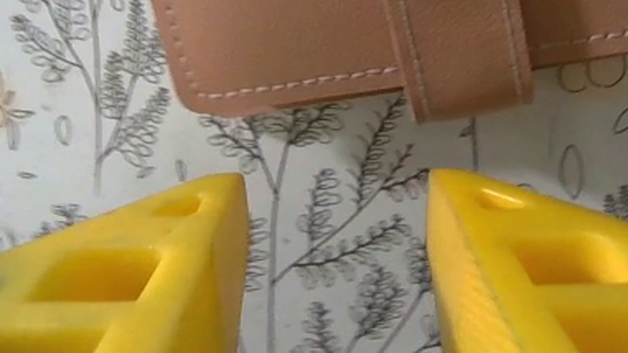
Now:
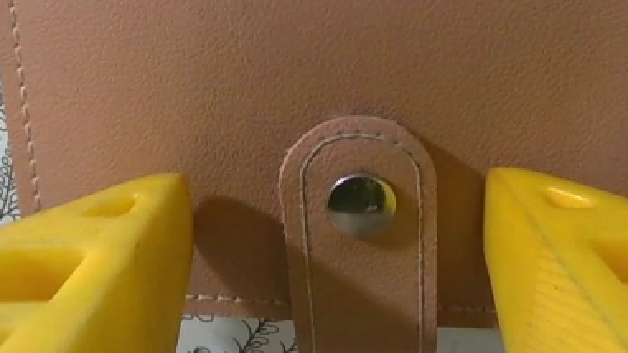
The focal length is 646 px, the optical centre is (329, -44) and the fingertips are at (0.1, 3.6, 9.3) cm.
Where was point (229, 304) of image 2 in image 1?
[348, 80]
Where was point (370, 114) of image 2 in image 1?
out of view
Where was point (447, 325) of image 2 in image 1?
[540, 65]
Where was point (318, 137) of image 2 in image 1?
out of view
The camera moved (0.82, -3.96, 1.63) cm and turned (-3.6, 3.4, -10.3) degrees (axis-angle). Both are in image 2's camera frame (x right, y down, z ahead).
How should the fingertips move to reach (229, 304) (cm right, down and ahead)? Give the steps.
In image 1: (348, 80)
Lens distortion: small
With the camera's turn undone = (348, 80) rotated by (3.6, -3.4, 10.3) degrees = (291, 37)
Disparity in y = 37 − 304 = -267 px
Pixels from centre = 37 − (-44) = 81 px
Depth = (focal length × move down − pixels from centre × move ahead) / disparity = (646 × (-3.96) − 81 × 1.63) / (-267) = (-2558.16 − 132.03) / (-267) = -2690.19 / (-267) = 10.1 cm
Right of the camera = (x − centre x) × depth / focal length = (229 − 329) × 10.1 / 646 = -1.6 cm
Down from the camera = (y − centre y) × depth / focal length = (304 − (-44)) × 10.1 / 646 = 5.4 cm
From the fingertips = (right, down, depth) − fingertips = (-1.6, 5.4, 10.1) − (0.1, 3.6, 9.3) = (-1.7, 1.8, 0.8) cm
If I closed now, would that point be between the fingertips? no
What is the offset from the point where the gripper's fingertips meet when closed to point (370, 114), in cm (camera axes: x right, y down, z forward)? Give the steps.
In image 1: out of view, so can't triangulate
Depth by eye ≈ 8.8 cm
Right of the camera = (x − centre x) × depth / focal length = (370 − 329) × 8.8 / 646 = 0.6 cm
Down from the camera = (y − centre y) × depth / focal length = (114 − (-44)) × 8.8 / 646 = 2.2 cm
From the fingertips = (right, down, depth) − fingertips = (0.6, 2.2, 8.8) − (0.1, 3.6, 9.3) = (0.5, -1.4, -0.5) cm
If I closed now, would that point be between the fingertips? maybe
